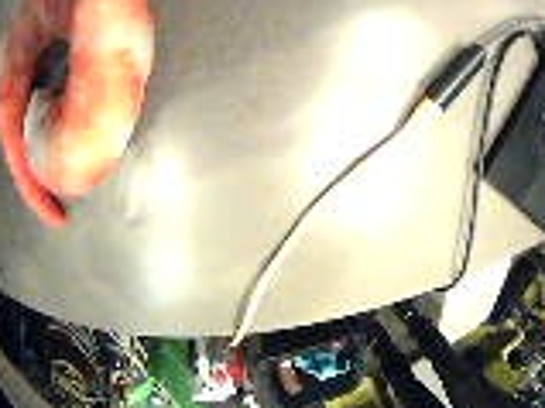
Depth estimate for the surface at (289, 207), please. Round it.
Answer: ~19 cm.
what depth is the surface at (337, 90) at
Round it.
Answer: ~15 cm.
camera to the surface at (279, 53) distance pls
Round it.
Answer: ~14 cm.
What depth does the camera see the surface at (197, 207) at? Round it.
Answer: ~18 cm.
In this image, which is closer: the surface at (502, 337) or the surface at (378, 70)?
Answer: The surface at (378, 70).
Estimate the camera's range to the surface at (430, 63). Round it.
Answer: ~14 cm.
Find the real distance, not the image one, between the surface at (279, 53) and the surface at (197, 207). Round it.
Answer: ~11 cm.
